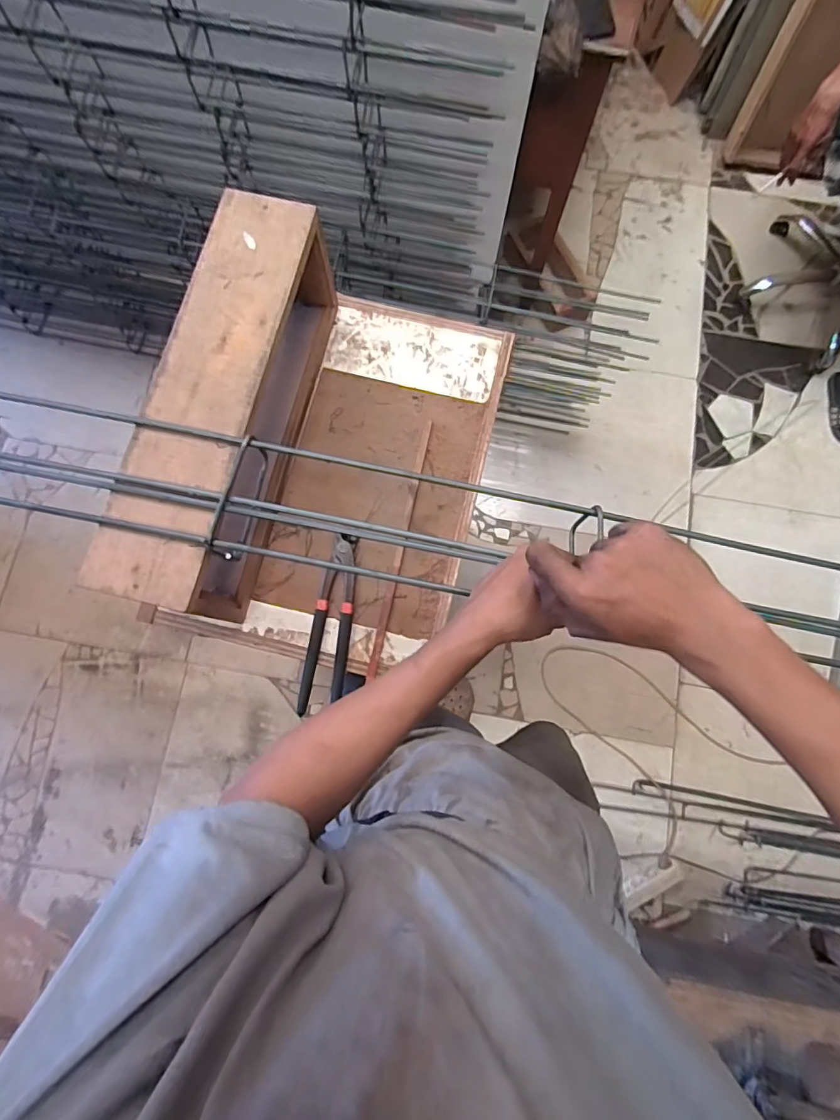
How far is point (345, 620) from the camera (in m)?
0.564
